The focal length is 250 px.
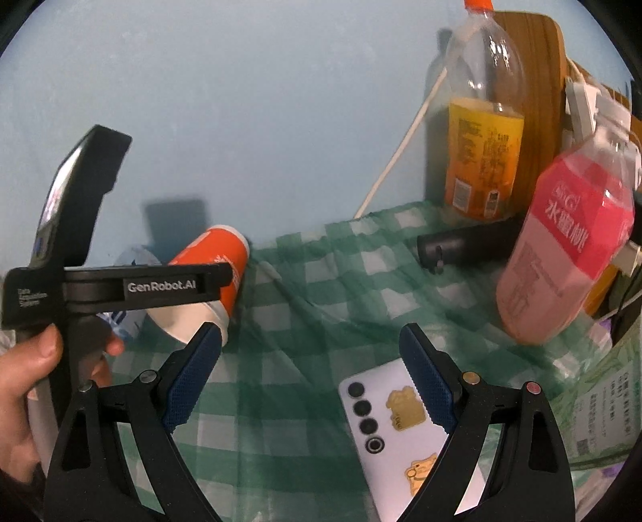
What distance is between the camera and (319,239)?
0.291 meters

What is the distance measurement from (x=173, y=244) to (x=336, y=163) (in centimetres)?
23.9

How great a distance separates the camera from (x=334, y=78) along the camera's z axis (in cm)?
19.5

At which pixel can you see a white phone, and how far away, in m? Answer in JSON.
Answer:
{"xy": [401, 434], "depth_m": 0.128}

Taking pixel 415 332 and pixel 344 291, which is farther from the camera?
pixel 344 291

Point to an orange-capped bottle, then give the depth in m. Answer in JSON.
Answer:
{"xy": [482, 133], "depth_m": 0.163}

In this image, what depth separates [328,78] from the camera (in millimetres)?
195

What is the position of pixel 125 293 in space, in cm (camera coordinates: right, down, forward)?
(-8.2, 1.5, 8.6)

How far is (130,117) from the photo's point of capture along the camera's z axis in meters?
0.181

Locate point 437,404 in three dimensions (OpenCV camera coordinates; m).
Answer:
(0.043, 0.049, 0.066)

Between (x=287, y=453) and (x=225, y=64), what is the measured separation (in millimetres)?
332

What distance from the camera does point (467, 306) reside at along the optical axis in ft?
0.609

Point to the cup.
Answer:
[216,257]

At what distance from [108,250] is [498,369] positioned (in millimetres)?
496

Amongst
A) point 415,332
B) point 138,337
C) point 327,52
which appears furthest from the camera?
point 138,337

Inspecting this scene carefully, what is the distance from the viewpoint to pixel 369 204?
0.299 m

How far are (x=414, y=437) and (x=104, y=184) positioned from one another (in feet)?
0.766

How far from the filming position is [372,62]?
18.4 cm

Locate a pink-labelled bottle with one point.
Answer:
[562, 257]

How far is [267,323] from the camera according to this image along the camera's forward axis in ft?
0.733

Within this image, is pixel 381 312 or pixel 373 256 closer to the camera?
pixel 381 312

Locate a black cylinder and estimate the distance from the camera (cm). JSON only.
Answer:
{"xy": [462, 245], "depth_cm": 20.7}
